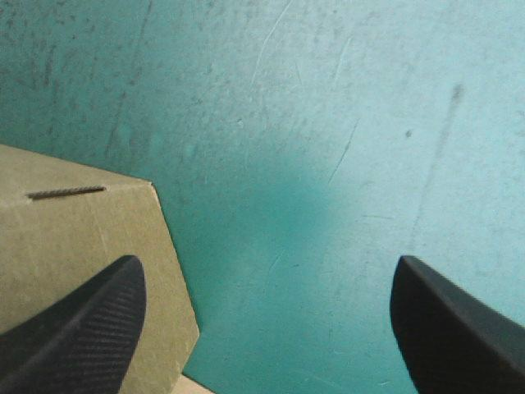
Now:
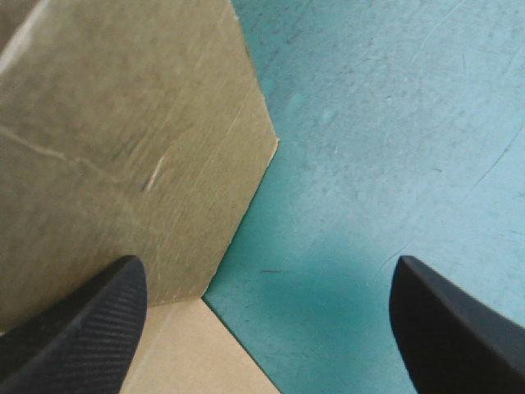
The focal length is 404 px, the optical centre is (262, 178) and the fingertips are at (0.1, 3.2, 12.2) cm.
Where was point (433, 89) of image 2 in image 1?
[276, 104]
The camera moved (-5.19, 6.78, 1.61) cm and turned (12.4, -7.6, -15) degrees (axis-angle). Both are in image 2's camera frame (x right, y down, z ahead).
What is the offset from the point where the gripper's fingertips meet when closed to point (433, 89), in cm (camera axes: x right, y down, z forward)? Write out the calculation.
Match in image 1: (276, 104)
Lens distortion: small
Without the rotation = (276, 104) rotated by (-12.4, 7.6, 15) degrees = (337, 204)
Disparity in y = 204 - 89 = 115 px
Pixels from centre = 204 - 178 = 26 px
Depth = (focal length * move down - pixels from centre * move ahead) / disparity = (404 * 6.78 - 26 * 1.61) / 115 = (2739.12 - 41.86) / 115 = 2697.26 / 115 = 23.5 cm
Right of the camera = (x - centre x) * depth / focal length = (433 - 262) * 23.5 / 404 = 9.9 cm
Down from the camera = (y - centre y) * depth / focal length = (89 - 178) * 23.5 / 404 = -5.2 cm
Offset = (right, down, depth) - fingertips = (9.9, -5.2, 23.5) - (0.1, 3.2, 12.2) = (9.8, -8.4, 11.3) cm
Would closing now pinch that exact spot? no
